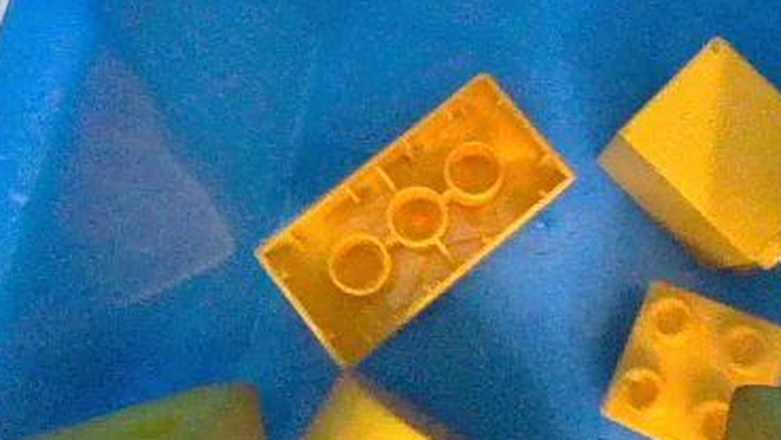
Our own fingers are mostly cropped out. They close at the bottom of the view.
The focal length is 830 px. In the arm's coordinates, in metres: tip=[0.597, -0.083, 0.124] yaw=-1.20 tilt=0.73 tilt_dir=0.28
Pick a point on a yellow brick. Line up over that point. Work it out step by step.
Yellow brick: pixel (722, 160)
Spot straight below the gripper: (459, 386)
Gap right in the image ≈ 0.054 m
Gap up in the image ≈ 0.048 m
Image right, in the arm's axes = (cos(yaw), sin(yaw)) = (cos(-1.20), sin(-1.20)) = (0.362, -0.932)
Image up, in the arm's axes = (-sin(yaw), cos(yaw)) = (0.932, 0.362)
Move = gap right × image right + gap up × image up = 0.054 × (0.362, -0.932) + 0.048 × (0.932, 0.362) = (0.064, -0.033) m
Goal = tip + move = (0.597, -0.083) + (0.064, -0.033) = (0.661, -0.116) m
Distance to move = √(0.064² + (-0.033)²) = 0.072 m
Lined up to begin with (within 0.02 m)? 0.072 ≥ 0.02, so no
